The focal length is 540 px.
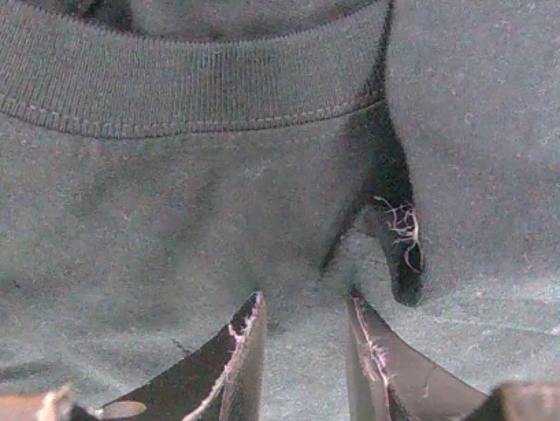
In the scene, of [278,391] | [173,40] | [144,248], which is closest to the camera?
[173,40]

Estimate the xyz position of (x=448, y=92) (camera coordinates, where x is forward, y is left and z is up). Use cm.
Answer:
(11.5, -3.6, 2.5)

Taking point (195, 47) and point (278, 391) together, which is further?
point (278, 391)

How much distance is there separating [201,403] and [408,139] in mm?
71

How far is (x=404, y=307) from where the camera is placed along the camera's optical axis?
151 millimetres

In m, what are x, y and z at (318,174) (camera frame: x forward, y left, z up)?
(0.123, -0.009, 0.008)

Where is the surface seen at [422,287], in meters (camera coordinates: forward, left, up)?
(0.121, -0.033, -0.018)

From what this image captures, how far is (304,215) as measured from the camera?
0.421 ft

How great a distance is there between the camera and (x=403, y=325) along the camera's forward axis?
15.6cm

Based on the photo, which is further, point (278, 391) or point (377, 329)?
point (278, 391)

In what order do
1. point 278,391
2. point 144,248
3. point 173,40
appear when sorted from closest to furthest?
1. point 173,40
2. point 144,248
3. point 278,391

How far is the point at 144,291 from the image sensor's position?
12.9cm

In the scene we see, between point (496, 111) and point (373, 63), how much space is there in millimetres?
30

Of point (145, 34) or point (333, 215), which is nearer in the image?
point (145, 34)

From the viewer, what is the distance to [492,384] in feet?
0.559

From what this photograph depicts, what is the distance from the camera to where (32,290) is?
0.402 ft

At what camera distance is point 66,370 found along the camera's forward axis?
14.1 centimetres

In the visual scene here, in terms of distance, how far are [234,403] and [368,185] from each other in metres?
0.062

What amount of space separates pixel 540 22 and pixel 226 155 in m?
0.073

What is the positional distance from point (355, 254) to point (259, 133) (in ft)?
0.134

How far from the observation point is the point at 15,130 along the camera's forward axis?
102 millimetres

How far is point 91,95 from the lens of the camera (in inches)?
4.03

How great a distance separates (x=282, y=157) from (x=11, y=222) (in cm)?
5.8
